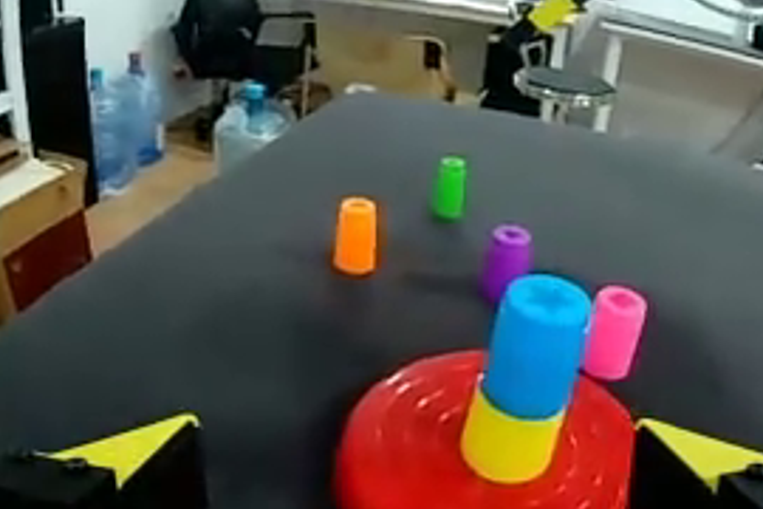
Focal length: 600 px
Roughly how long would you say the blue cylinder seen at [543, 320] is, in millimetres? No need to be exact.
66 mm.
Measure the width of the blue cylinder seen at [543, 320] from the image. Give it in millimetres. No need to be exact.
39 mm.
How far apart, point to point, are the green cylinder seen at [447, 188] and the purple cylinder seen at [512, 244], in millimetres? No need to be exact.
143 mm.
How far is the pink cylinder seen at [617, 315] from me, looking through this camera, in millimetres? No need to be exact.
376 mm.
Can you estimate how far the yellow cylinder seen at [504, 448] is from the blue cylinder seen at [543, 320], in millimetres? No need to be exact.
75 mm.
